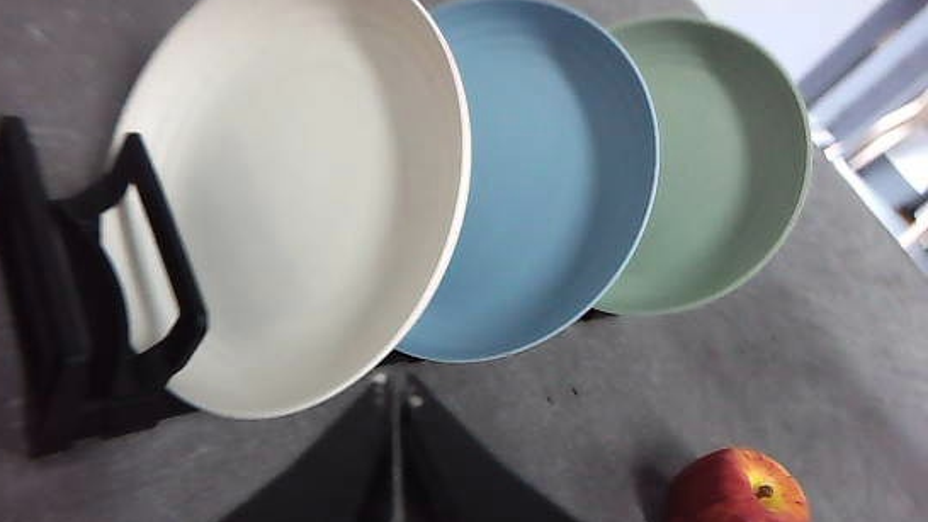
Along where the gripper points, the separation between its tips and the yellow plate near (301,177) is 9.5 in.
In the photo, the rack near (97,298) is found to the left of the gripper.
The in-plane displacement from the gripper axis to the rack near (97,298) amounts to 5.4 in to the left and 3.0 in down.
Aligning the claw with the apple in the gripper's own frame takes 7.3 in to the right and 8.1 in down.
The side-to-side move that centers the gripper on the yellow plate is 1.8 in to the left.
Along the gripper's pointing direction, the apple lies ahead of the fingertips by 9.5 in.
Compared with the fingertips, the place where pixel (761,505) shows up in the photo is lower.
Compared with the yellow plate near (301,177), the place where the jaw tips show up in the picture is lower.
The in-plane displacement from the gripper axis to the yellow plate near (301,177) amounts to 1.8 in to the left and 1.0 in down.
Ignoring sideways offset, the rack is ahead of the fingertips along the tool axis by 8.6 in.
